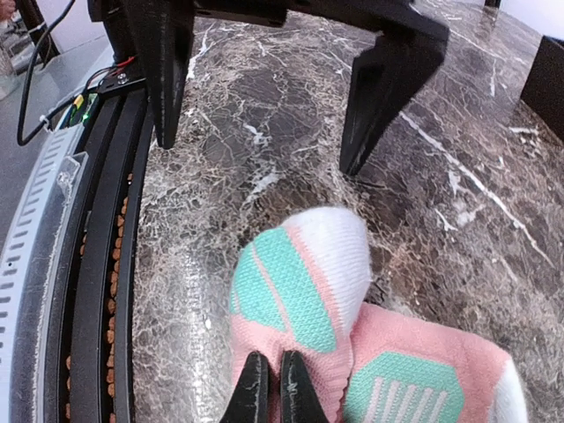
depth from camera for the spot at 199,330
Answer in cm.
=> The estimated depth of the spot at 199,330 from the camera is 13.3 cm.
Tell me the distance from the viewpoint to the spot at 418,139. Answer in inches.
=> The z-distance from the camera to the spot at 418,139 is 7.8 in.
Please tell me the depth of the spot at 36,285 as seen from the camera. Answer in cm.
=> The estimated depth of the spot at 36,285 from the camera is 14.8 cm.
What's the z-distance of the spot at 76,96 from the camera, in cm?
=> Measured from the camera, the spot at 76,96 is 29.5 cm away.
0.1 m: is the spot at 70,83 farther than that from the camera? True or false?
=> true
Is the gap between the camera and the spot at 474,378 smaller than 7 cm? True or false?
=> false
